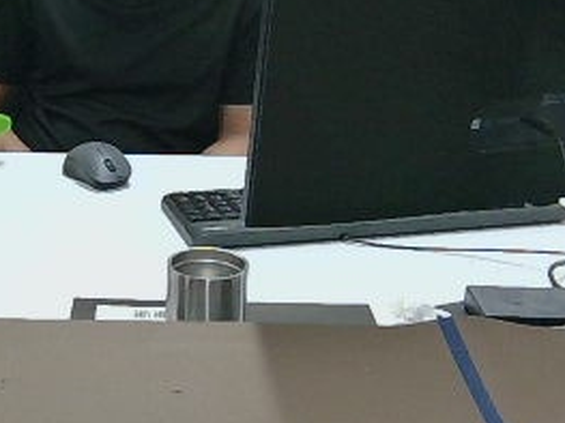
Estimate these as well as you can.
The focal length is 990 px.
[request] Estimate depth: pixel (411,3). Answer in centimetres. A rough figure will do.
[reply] Pixel (411,3) is at a depth of 70 centimetres.
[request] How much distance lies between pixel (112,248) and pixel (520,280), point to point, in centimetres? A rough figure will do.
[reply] Pixel (520,280) lies at a distance from pixel (112,248) of about 41 centimetres.
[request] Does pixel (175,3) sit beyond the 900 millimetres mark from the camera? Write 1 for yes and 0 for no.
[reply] 1
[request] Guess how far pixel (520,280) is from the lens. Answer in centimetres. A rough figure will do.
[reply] Pixel (520,280) lies at roughly 102 centimetres from the camera.
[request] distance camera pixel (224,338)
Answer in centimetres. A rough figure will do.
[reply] In this image, the depth of pixel (224,338) is roughly 63 centimetres.
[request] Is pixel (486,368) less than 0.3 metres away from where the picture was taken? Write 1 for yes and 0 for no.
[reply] 0
